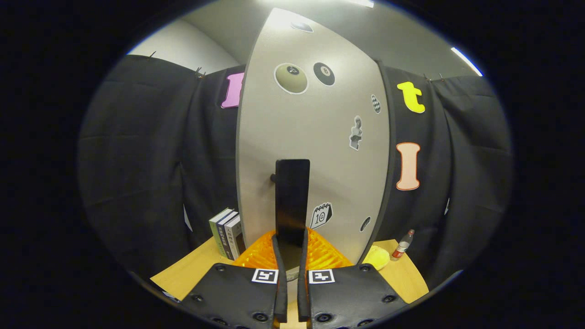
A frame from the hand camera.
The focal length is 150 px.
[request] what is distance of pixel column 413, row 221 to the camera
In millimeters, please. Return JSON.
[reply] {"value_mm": 243}
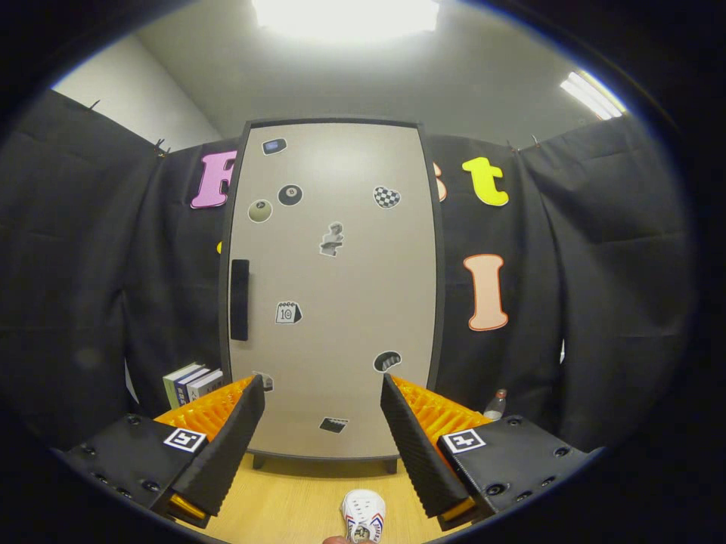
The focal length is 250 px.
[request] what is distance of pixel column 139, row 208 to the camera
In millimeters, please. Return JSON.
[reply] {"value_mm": 749}
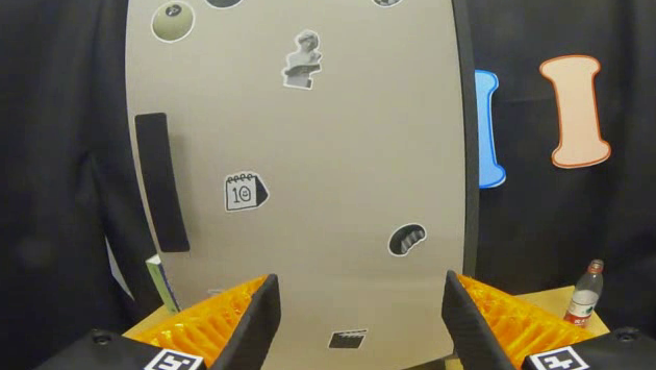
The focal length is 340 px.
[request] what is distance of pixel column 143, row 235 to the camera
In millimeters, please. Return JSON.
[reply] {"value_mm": 1037}
